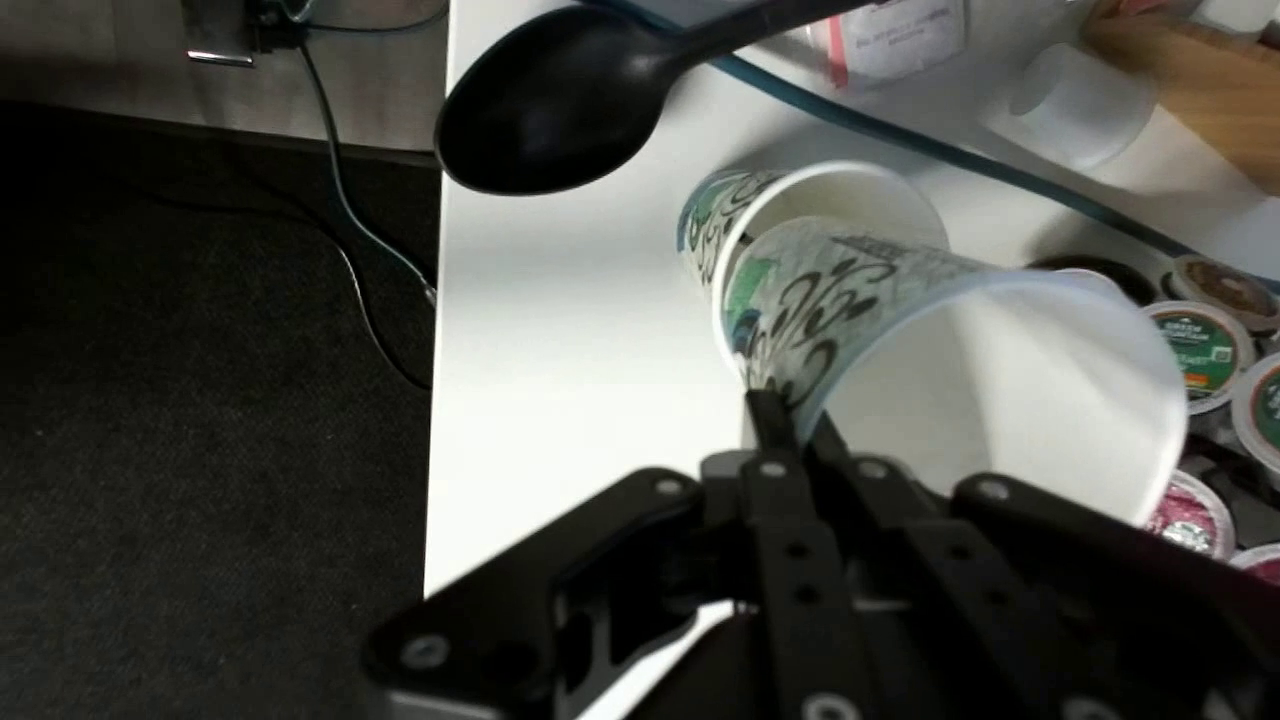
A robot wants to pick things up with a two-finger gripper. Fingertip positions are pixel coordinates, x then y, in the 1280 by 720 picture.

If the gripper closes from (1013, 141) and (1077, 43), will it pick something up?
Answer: Yes

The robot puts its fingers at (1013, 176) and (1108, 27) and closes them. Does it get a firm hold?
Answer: No

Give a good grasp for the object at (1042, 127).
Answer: [[1042, 21], [1089, 176]]

